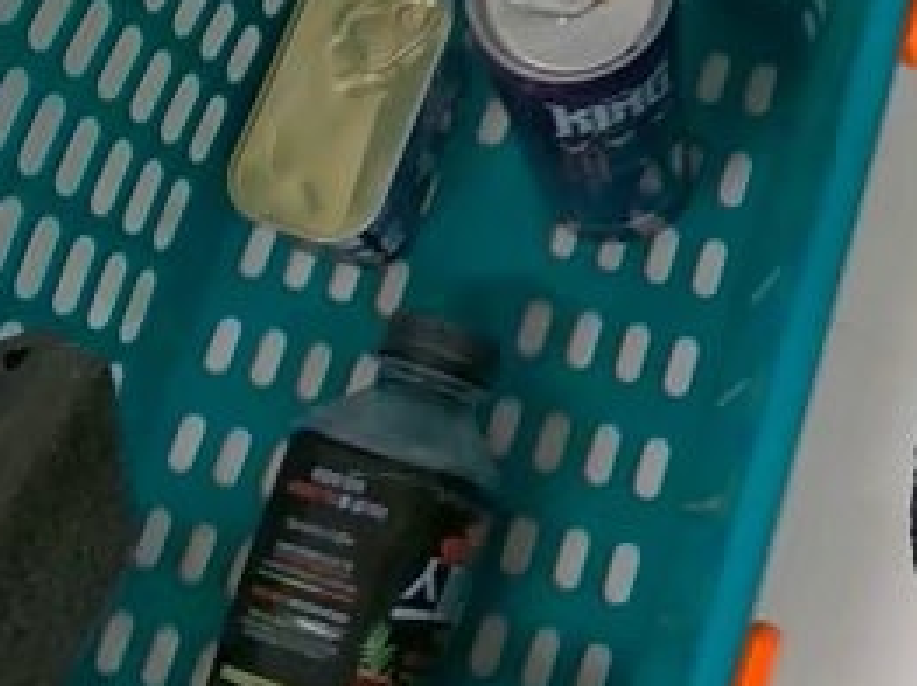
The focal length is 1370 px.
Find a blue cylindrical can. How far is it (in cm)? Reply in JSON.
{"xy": [582, 71], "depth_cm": 35.3}
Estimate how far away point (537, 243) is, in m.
0.501
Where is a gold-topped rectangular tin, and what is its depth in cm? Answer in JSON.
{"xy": [341, 110], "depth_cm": 46.7}
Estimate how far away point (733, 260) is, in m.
0.491
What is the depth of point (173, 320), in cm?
49.2
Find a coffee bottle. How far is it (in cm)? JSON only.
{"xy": [337, 635], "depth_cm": 40.1}
